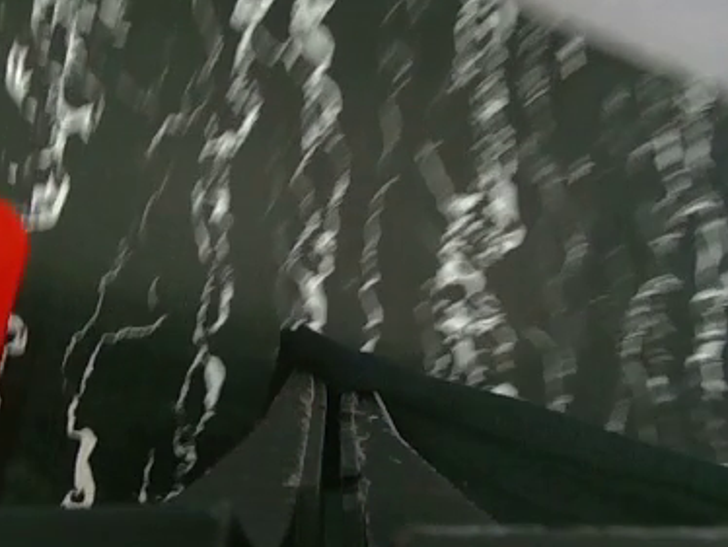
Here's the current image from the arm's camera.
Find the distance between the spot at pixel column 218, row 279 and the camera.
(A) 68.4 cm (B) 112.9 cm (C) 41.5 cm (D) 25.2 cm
C
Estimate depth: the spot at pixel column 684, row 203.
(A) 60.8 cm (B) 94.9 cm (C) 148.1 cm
A
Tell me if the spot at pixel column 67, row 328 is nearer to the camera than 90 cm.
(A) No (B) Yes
B
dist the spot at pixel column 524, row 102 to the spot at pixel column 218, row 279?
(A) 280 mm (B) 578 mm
A
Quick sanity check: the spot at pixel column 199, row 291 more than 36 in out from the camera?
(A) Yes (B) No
B
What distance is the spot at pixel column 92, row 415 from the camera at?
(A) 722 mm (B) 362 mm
B
